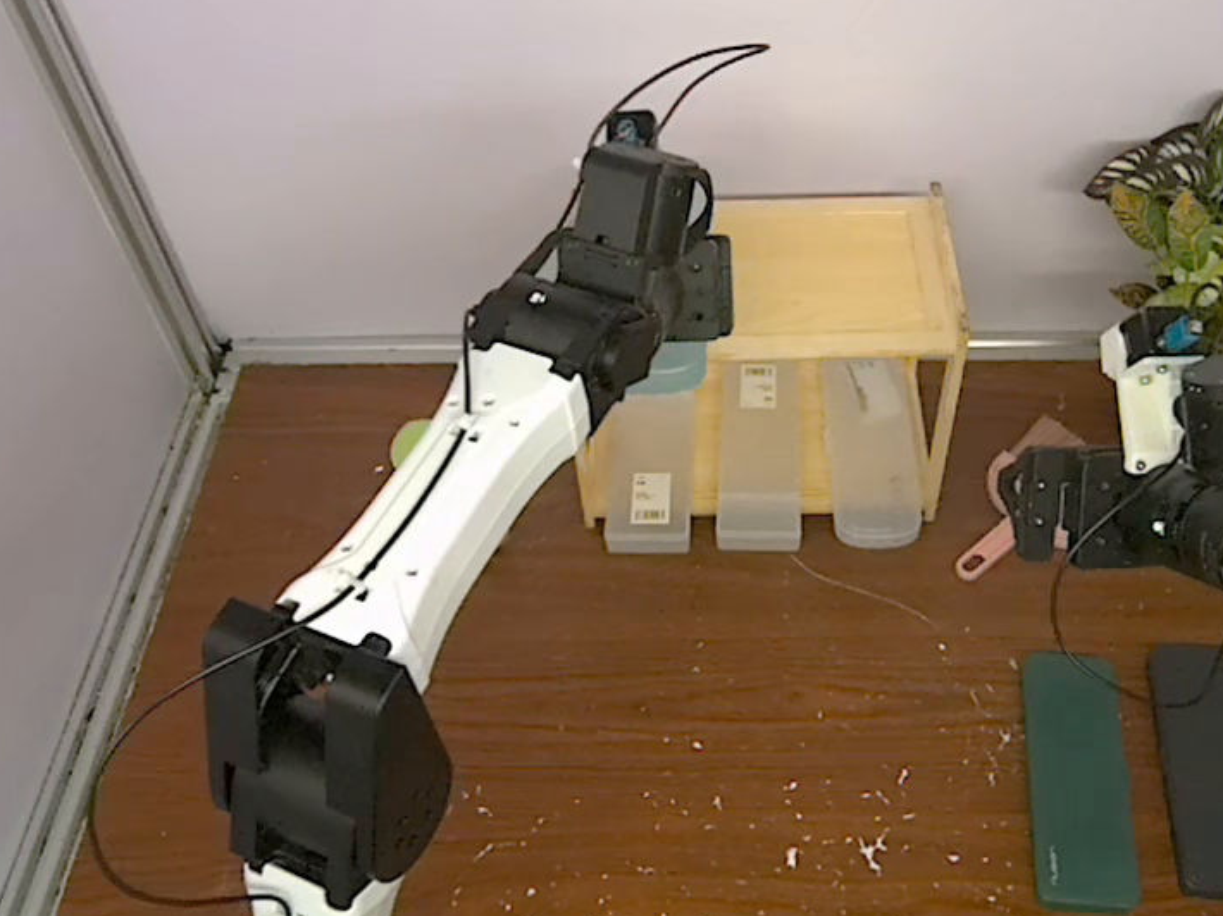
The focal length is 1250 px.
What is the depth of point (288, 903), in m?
0.576
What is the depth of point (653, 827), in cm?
92.4
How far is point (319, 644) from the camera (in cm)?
54.1
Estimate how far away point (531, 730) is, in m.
0.984
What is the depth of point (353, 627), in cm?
53.4
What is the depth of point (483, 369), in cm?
62.4
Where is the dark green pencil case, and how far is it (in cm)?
(1079, 770), 94.7 cm
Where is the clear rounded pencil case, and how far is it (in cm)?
(872, 408), 114.6 cm
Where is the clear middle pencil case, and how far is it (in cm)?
(758, 407), 113.4 cm
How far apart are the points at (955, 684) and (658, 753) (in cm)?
24.2
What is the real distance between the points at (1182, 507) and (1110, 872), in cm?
34.3
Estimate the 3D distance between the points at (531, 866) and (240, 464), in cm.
49.9
